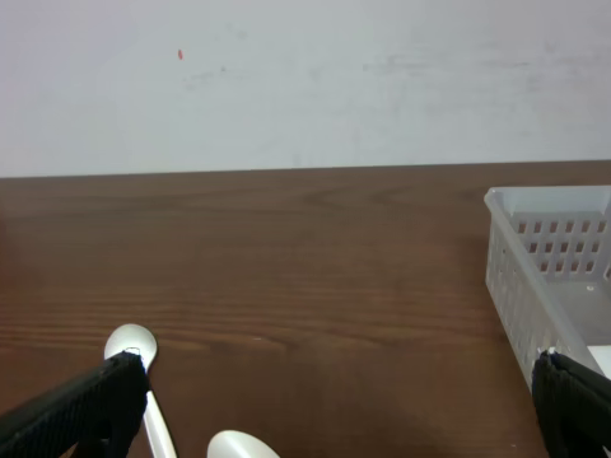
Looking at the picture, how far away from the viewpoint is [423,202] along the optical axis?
0.502m

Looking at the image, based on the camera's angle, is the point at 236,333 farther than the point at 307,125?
No

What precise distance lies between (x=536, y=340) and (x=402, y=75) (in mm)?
389

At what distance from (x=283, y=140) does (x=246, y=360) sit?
35.8cm

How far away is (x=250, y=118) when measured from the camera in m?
0.580

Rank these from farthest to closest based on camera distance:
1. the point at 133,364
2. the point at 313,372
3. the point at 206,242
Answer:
the point at 206,242, the point at 313,372, the point at 133,364

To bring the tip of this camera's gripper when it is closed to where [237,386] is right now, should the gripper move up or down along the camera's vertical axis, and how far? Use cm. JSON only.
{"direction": "down", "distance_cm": 7.7}

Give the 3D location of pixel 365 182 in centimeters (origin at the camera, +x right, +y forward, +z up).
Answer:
(8.4, 56.2, 6.4)

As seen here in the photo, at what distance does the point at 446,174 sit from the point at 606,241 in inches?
10.21

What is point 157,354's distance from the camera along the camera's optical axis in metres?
0.327

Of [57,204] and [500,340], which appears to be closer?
[500,340]

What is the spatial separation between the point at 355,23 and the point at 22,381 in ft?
1.601

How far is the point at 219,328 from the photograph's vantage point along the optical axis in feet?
1.134

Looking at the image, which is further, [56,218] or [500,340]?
[56,218]

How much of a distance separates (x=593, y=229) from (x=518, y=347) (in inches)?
5.09

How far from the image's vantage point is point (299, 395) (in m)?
0.284

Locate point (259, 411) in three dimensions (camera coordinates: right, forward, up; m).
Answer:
(-0.030, 0.276, -0.121)

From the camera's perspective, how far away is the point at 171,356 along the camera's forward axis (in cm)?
32.4

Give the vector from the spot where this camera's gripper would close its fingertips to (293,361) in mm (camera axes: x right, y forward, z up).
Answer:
(-15, 215, -65)

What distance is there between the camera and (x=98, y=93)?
0.580 metres

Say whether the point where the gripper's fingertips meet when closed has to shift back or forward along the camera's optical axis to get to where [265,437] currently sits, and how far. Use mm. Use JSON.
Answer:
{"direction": "forward", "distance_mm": 165}

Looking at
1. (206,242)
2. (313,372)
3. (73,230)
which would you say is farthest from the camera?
(73,230)

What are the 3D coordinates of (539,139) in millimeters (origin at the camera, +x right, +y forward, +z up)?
(330, 559, 127)

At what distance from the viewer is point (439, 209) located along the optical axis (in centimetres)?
48.8

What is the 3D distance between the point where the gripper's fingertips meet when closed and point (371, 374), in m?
0.214

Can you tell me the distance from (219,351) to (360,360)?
10.9cm

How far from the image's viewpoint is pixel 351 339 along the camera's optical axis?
323 mm
